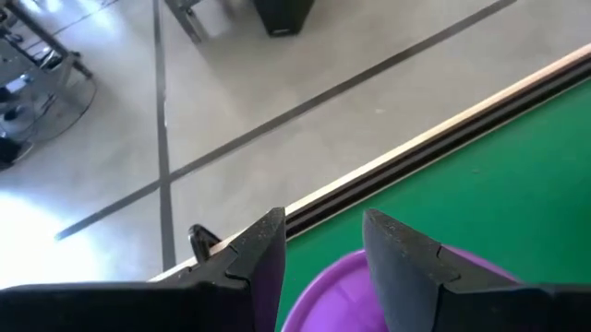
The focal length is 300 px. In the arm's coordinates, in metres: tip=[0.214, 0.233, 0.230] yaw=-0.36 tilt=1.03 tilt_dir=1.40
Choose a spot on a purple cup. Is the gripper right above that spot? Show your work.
Purple cup: at (349, 297)
Where the gripper would land: (382, 329)
Offset right in the picture ~ -0.015 m
Offset up in the picture ~ 0.008 m
Picture right, in the arm's axes = (cos(yaw), sin(yaw)) = (cos(-0.36), sin(-0.36)) = (0.936, -0.352)
Picture up, in the arm's axes = (-sin(yaw), cos(yaw)) = (0.352, 0.936)
Move = offset right * picture right + offset up * picture up = -0.015 * (0.936, -0.352) + 0.008 * (0.352, 0.936) = (-0.011, 0.013) m
New position = tip + move = (0.214, 0.233) + (-0.011, 0.013) = (0.203, 0.246) m
Length of the move = sqrt((-0.011)**2 + 0.013**2) = 0.017 m
Lined up (within 0.02 m)? 0.017 < 0.02, so yes
